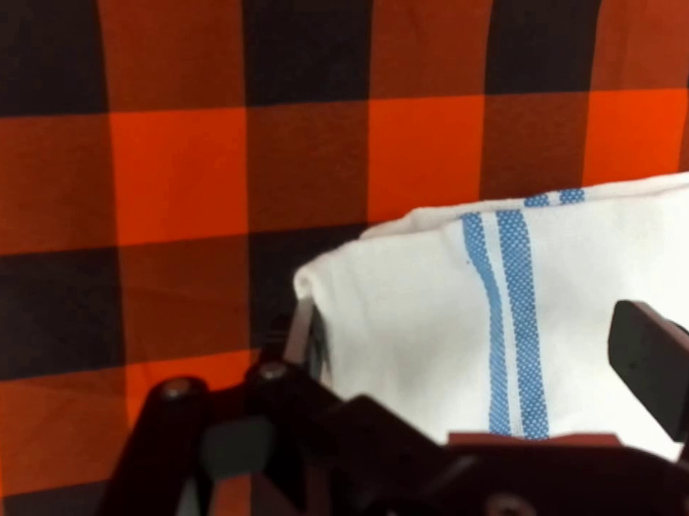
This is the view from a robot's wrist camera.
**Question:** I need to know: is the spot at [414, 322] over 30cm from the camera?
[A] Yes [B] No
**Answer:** B

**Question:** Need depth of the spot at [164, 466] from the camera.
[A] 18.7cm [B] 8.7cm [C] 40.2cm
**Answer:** B

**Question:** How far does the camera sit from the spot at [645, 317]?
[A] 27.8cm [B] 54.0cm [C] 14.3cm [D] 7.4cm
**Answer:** C

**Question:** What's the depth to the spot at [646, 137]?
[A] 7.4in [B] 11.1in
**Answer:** A

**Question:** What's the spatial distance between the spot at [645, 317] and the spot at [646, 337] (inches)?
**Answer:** 0.3in.

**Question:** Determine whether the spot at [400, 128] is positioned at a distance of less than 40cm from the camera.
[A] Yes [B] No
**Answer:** A

